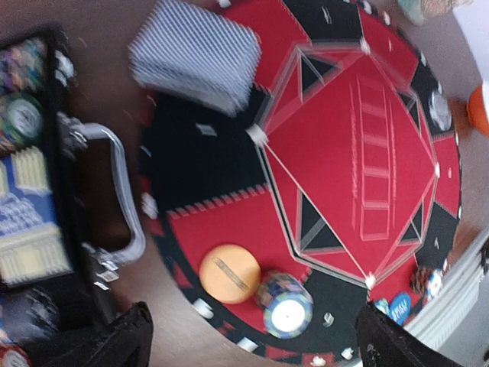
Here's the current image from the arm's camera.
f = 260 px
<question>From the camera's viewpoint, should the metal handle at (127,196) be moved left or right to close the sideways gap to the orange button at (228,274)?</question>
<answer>right</answer>
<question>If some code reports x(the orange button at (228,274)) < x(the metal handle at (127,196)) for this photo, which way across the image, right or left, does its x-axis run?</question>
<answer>left</answer>
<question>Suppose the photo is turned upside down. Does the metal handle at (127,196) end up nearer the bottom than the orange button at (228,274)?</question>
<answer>yes</answer>
